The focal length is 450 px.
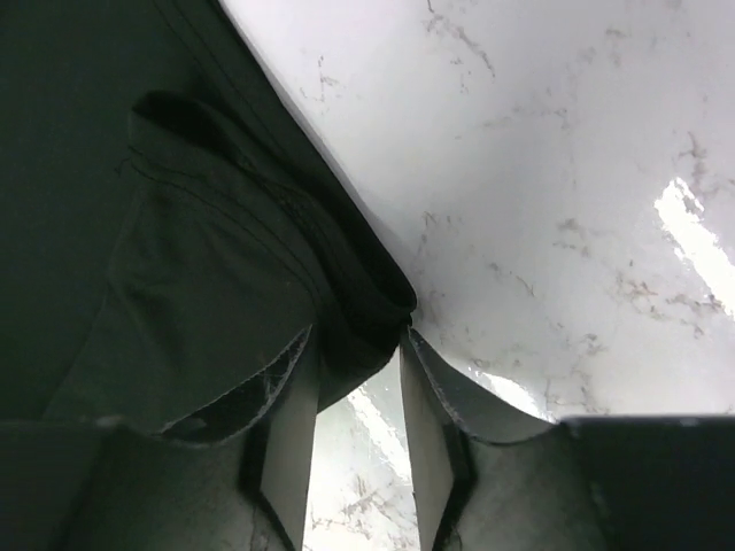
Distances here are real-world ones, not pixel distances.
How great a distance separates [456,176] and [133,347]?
0.536 ft

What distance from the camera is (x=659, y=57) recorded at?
102 millimetres

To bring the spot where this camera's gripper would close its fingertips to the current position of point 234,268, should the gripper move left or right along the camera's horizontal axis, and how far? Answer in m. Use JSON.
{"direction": "left", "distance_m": 0.046}

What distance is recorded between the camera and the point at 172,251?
17.5 cm

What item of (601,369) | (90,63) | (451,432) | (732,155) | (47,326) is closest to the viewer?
(451,432)

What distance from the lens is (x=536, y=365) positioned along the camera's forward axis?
13.6 cm

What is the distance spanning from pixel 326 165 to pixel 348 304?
4.6cm

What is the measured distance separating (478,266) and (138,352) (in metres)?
0.158

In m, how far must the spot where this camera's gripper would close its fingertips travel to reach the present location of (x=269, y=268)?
0.041

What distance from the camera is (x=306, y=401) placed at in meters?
0.105

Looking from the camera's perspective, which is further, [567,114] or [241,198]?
[241,198]

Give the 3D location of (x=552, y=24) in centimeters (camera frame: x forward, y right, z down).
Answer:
(10.9, 4.6, -6.2)

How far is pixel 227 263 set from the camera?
0.166m

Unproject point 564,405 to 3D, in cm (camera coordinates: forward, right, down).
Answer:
(13.6, 6.1, 3.9)

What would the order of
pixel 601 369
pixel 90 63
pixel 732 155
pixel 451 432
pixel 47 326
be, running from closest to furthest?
1. pixel 451 432
2. pixel 732 155
3. pixel 601 369
4. pixel 90 63
5. pixel 47 326

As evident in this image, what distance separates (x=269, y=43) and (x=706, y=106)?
4.83 inches

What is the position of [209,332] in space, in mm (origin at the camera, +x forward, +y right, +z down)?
(182, -63, 23)

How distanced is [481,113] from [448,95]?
0.035ft

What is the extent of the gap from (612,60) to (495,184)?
4.0cm

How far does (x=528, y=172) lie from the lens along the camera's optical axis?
121 mm

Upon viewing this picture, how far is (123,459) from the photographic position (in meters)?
0.034

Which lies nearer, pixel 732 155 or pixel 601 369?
pixel 732 155

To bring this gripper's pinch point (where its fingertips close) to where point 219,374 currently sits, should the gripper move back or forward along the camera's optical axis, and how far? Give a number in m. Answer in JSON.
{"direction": "forward", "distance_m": 0.038}

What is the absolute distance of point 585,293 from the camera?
4.88 inches

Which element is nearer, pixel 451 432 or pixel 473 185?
pixel 451 432

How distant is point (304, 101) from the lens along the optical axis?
0.145 meters

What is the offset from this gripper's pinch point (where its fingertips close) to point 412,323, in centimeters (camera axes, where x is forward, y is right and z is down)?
(0.2, 1.8, -0.5)
